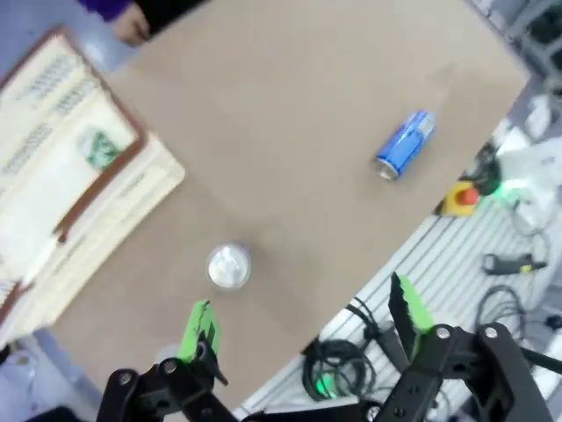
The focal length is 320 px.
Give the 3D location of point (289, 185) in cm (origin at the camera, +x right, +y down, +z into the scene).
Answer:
(1.3, -5.0, 51.2)

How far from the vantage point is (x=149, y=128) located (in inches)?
19.57

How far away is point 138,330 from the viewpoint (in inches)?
18.62

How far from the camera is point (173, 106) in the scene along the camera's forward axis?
50.4 centimetres

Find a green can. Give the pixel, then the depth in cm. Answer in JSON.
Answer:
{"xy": [98, 148], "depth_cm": 43.9}

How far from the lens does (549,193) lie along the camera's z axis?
584mm

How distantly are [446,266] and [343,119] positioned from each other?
0.417 metres

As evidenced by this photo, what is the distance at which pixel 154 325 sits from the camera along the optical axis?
476 mm

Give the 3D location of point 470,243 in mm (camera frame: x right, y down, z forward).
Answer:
(454, 67, 672)

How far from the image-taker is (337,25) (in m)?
0.547

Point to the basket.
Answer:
(133, 189)

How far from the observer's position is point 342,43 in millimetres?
543

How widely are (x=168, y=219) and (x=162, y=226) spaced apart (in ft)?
0.047

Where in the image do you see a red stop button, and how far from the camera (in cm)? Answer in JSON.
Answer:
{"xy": [463, 198], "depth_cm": 59.1}

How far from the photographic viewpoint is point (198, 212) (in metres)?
0.496

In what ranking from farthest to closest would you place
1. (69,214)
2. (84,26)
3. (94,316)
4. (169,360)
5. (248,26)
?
(84,26) > (248,26) > (94,316) > (69,214) > (169,360)

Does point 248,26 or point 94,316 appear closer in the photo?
point 94,316

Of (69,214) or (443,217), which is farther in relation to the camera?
(443,217)

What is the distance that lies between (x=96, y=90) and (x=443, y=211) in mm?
736

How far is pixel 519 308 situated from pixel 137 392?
926mm
